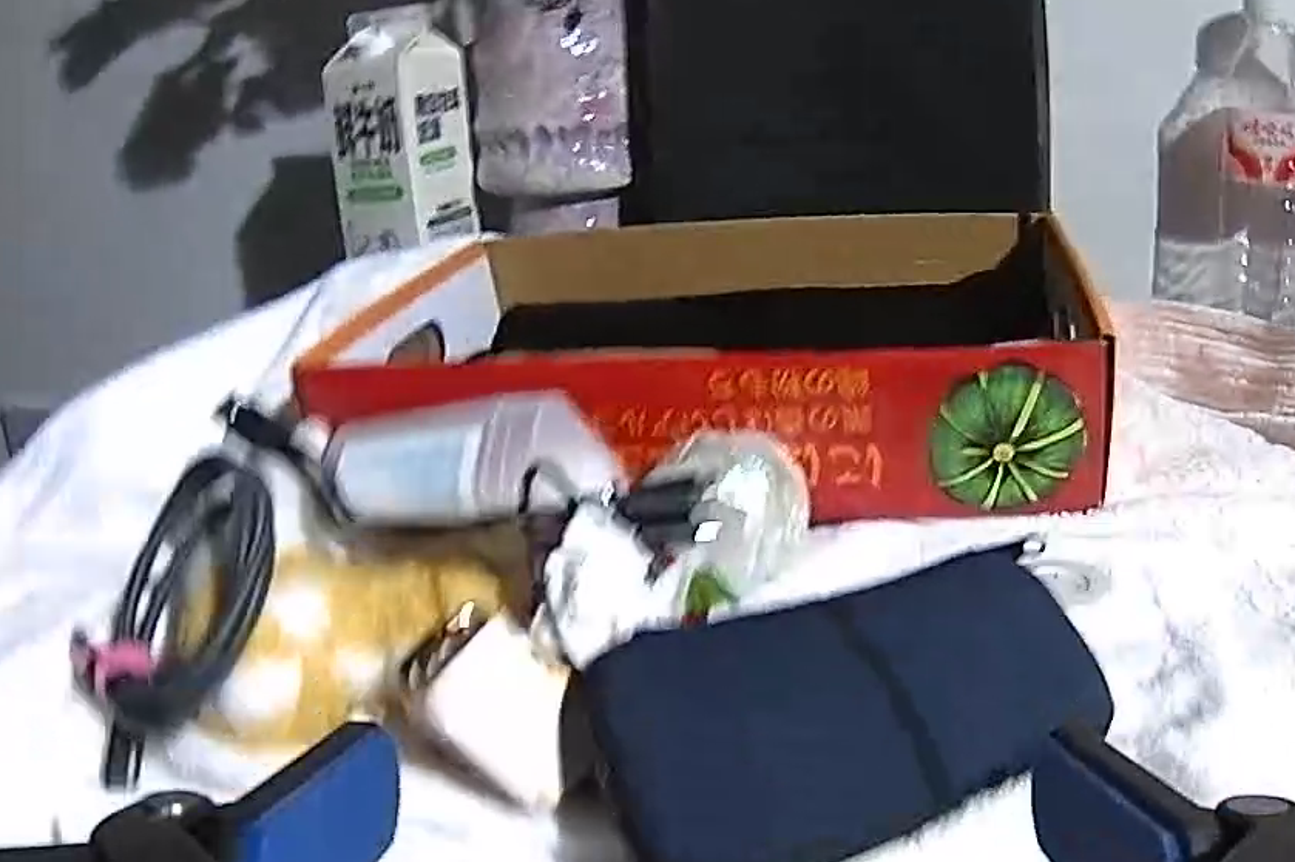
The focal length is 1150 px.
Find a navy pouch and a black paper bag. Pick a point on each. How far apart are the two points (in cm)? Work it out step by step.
Navy pouch: at (838, 713), depth ≈ 26.0 cm
Black paper bag: at (848, 22), depth ≈ 64.3 cm
Gap in the image plane ≈ 32.6 cm
Depth gap = 64.3 − 26.0 = 38.3 cm
Distance = √(gap in the image plane² + depth gap²) = √(32.6² + 38.3²) = 50.3 cm
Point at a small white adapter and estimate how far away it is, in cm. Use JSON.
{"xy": [493, 700], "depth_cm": 26.1}
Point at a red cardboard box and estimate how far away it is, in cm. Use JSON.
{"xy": [716, 404], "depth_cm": 41.2}
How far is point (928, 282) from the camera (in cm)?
59.9
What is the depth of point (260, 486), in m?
0.302
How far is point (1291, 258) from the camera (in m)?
0.683
